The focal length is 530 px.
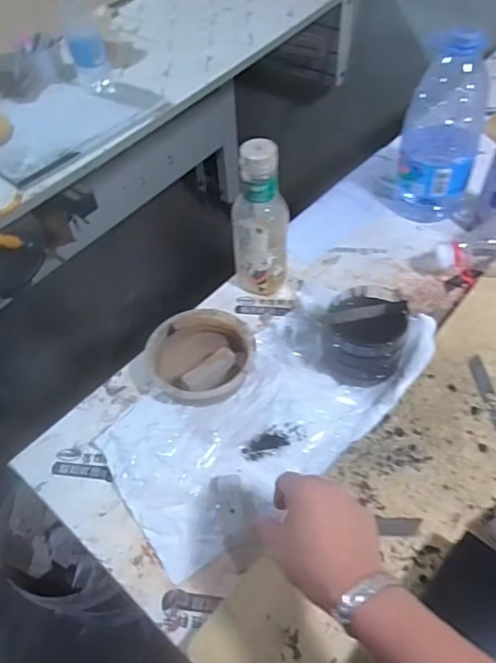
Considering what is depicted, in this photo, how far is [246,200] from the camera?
2.102 ft

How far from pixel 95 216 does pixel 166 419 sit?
111.1cm

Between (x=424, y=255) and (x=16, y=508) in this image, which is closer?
(x=424, y=255)

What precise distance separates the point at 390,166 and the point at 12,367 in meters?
1.376

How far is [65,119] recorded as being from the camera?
40.07 inches

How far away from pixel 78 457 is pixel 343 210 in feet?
1.763

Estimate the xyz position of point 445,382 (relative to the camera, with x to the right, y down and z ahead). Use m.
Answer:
(0.226, 0.059, 0.609)

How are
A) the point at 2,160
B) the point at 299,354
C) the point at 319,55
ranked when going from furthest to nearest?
the point at 319,55 → the point at 2,160 → the point at 299,354

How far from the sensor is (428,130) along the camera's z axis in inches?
28.66

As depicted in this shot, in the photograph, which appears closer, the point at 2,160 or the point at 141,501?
the point at 141,501

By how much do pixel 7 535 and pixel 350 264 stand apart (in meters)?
0.873

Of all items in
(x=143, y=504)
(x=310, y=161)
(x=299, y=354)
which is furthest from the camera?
(x=310, y=161)

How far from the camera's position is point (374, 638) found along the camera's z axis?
31.8cm

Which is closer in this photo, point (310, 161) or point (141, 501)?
point (141, 501)

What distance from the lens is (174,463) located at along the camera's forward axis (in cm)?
56.6

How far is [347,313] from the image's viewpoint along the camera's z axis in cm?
58.5

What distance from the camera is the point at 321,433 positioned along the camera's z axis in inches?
22.95

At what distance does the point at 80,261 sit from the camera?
1.806m

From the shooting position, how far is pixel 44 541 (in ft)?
3.423

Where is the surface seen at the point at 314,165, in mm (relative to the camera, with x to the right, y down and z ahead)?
(259, -650, 2092)

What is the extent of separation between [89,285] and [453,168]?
137.6cm

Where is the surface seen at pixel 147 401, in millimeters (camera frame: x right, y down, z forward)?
(-119, 84, 624)

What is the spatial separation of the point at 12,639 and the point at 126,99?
4.253 feet
